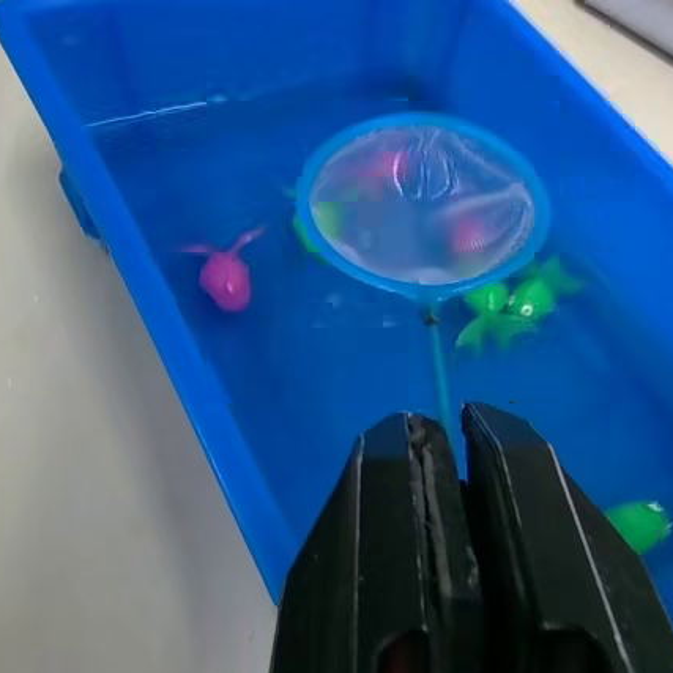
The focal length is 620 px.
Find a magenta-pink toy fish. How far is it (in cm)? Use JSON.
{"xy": [224, 279], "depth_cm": 21.8}
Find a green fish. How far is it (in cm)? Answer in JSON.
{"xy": [640, 524], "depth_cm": 19.8}
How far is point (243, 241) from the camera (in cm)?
23.7
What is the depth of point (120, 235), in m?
0.17
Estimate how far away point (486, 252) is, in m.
0.18
